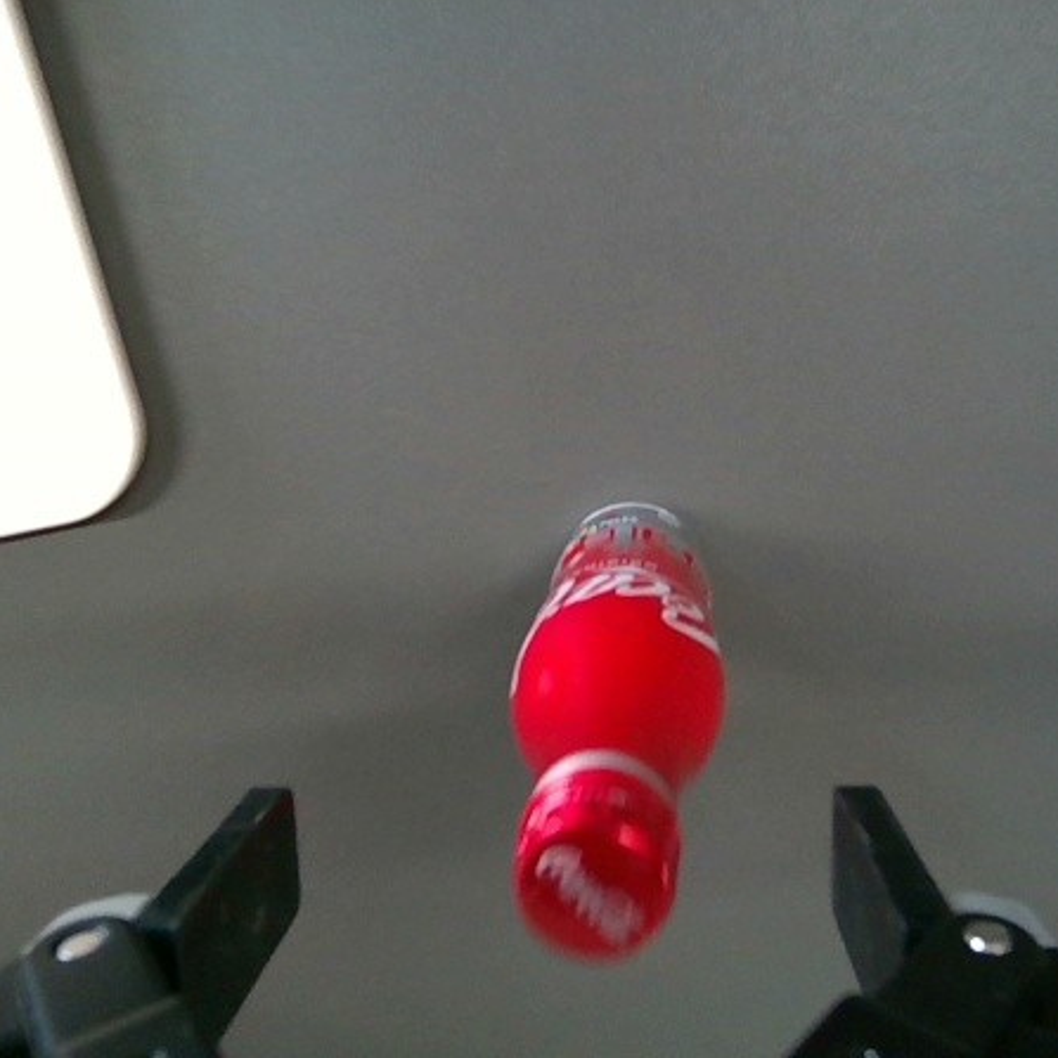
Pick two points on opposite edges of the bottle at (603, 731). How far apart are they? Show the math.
Real size ≈ 4.4 cm
Opposite edges: (517, 731), (718, 731)
Size in pixels = 718 − 517 = 201 px
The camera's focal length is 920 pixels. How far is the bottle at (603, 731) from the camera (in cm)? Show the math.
Distance from the camera = focal length × real size / size in pixels = 920 × 4.4 / 201 = 20.1 cm
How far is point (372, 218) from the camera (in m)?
0.30
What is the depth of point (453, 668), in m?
0.33
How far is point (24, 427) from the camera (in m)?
0.31
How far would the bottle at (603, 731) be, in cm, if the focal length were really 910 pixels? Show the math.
Distance from the camera = focal length × real size / size in pixels = 910 × 4.4 / 201 = 19.9 cm
